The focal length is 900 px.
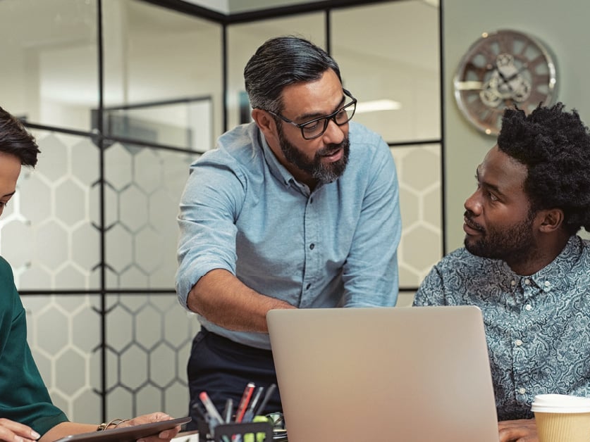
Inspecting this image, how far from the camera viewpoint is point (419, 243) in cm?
435

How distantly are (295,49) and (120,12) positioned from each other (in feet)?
8.39

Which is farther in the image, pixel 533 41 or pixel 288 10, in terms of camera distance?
pixel 288 10

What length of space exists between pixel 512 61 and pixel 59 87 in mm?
2024

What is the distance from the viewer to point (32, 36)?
12.8ft

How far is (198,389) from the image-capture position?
2184mm

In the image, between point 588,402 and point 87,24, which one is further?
point 87,24

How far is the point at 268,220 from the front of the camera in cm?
214

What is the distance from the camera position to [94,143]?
4.12 m

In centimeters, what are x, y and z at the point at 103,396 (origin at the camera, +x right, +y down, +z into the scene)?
(-86, 79, 411)

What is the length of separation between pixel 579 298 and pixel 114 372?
9.26 feet

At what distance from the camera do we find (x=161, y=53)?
454cm

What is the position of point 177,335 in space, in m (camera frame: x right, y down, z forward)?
(-0.59, 0.57, 4.55)

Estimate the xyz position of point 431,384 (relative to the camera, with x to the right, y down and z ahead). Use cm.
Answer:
(19, 23, 127)

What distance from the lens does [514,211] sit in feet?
6.06

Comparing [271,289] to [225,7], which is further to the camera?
[225,7]

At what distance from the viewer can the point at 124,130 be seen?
4286 millimetres

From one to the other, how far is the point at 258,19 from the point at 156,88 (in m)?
0.75

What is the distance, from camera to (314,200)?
2.14 m

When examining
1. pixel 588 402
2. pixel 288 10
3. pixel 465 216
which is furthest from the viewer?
pixel 288 10

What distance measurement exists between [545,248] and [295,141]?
23.3 inches

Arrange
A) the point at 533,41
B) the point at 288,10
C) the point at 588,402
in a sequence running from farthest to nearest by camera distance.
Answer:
1. the point at 288,10
2. the point at 533,41
3. the point at 588,402

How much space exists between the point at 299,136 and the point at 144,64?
264cm
